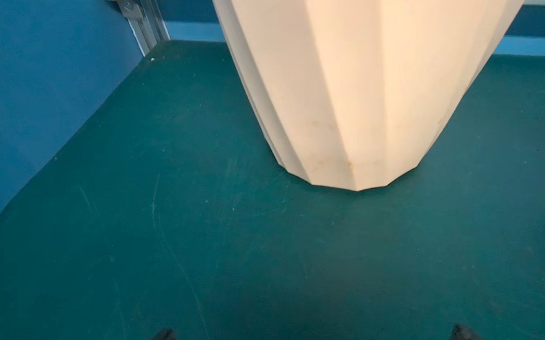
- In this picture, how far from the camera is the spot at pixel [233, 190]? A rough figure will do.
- approx. 22 centimetres
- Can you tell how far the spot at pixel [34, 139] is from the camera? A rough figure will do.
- approx. 30 centimetres
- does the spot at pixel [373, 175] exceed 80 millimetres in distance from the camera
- yes
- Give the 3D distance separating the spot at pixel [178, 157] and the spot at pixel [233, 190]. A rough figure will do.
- approx. 6 centimetres
